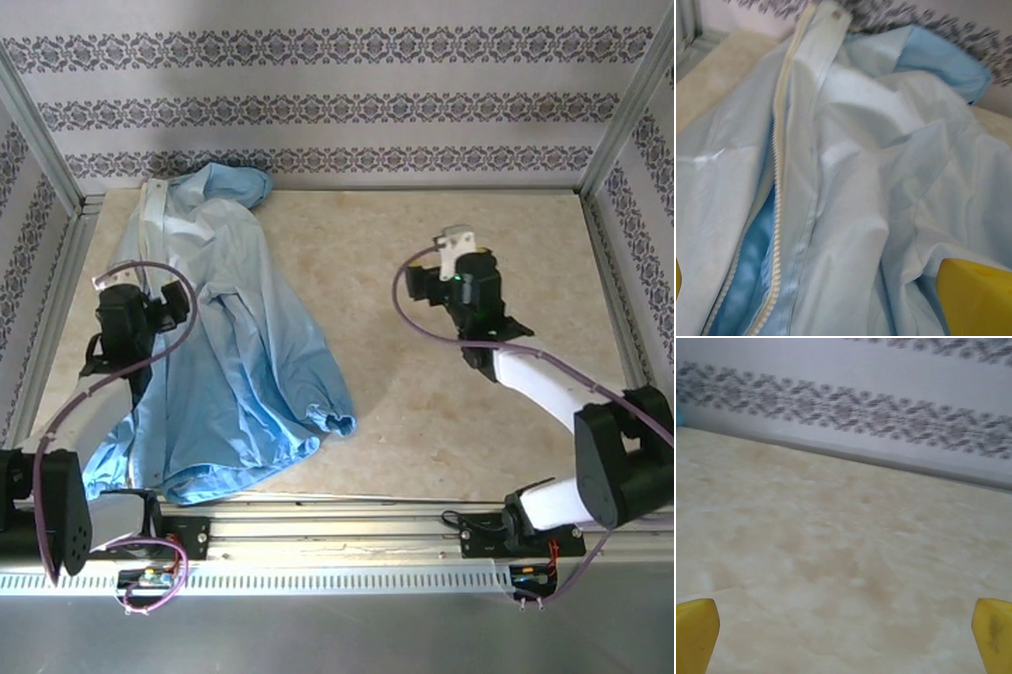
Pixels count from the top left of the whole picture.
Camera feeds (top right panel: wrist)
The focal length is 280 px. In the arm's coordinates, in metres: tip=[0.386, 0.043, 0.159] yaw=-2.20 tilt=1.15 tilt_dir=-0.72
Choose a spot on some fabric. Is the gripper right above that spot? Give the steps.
Fabric: pixel (867, 210)
Spot straight below the gripper: (776, 324)
Gap right in the picture ≈ 0.059 m
Gap up in the picture ≈ 0.072 m
Picture right, in the arm's axes = (cos(yaw), sin(yaw)) = (cos(-2.20), sin(-2.20)) = (-0.589, -0.808)
Picture up, in the arm's axes = (-sin(yaw), cos(yaw)) = (0.808, -0.589)
Move = gap right × picture right + gap up × picture up = 0.059 × (-0.589, -0.808) + 0.072 × (0.808, -0.589) = (0.023, -0.090) m
New position = tip + move = (0.386, 0.043) + (0.023, -0.090) = (0.409, -0.047) m
Distance to move = √(0.023² + (-0.090)²) = 0.093 m
Lined up (within 0.02 m)? 0.093 ≥ 0.02, so no
